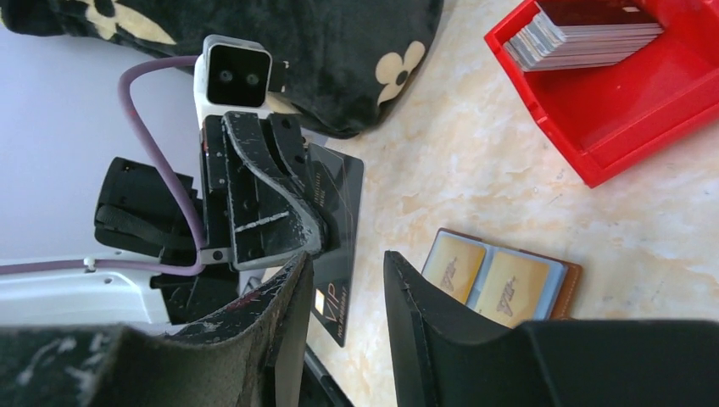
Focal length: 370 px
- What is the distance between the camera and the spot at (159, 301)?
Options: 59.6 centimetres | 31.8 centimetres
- 31.8 centimetres
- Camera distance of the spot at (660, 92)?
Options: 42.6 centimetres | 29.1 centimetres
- 29.1 centimetres
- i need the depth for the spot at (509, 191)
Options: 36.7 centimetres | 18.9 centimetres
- 36.7 centimetres
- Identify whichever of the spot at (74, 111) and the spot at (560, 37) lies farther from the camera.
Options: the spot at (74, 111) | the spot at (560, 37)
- the spot at (74, 111)
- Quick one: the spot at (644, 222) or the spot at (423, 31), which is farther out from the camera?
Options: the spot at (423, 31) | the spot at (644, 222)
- the spot at (423, 31)
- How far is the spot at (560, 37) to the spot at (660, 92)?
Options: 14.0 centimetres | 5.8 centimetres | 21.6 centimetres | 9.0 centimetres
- 9.0 centimetres
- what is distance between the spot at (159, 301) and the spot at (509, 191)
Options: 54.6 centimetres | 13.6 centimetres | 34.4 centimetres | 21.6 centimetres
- 34.4 centimetres
